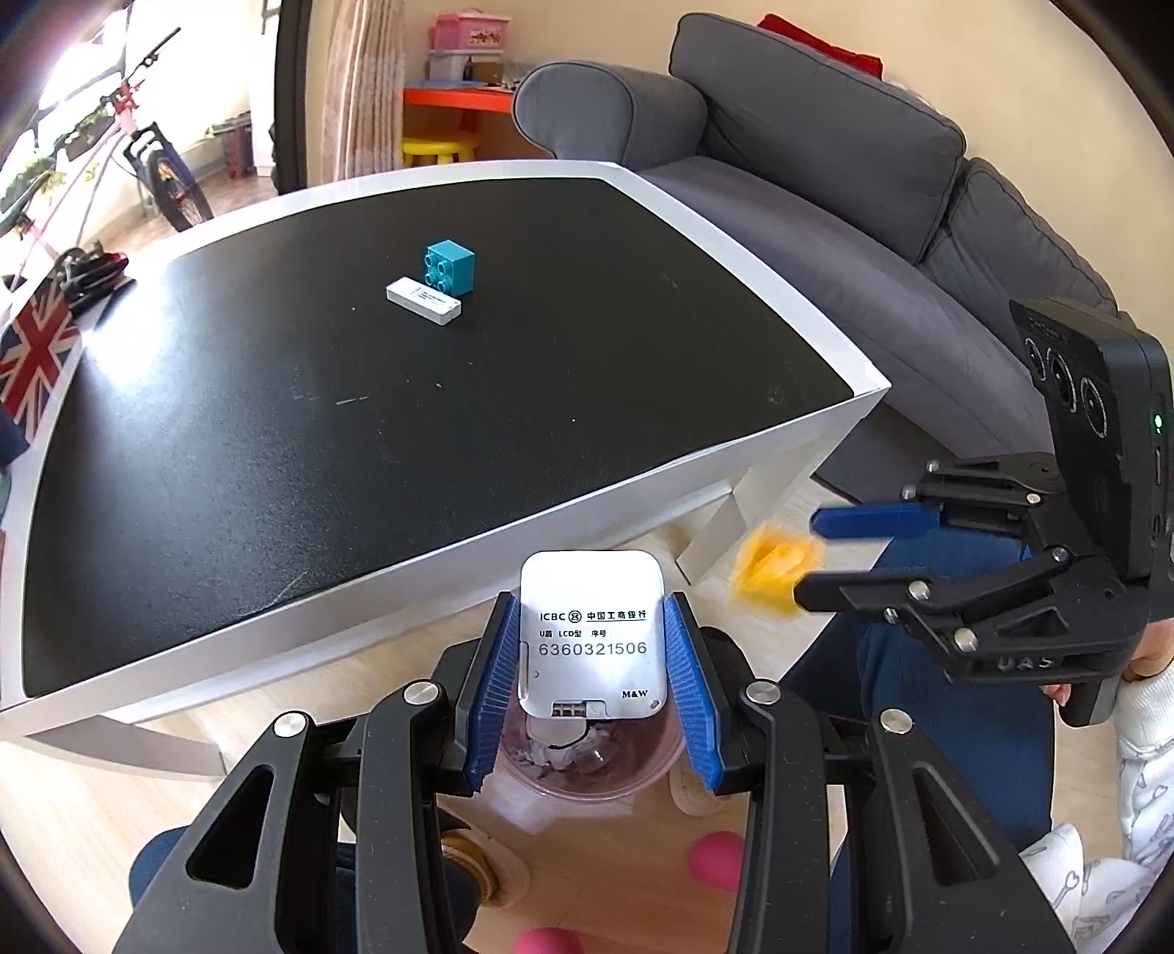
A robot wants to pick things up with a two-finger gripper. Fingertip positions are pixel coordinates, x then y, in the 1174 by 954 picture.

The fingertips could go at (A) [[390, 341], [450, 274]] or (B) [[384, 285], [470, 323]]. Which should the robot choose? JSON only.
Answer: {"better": "B", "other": "blocked"}

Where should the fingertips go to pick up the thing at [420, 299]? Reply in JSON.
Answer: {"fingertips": [[379, 286], [472, 325]]}

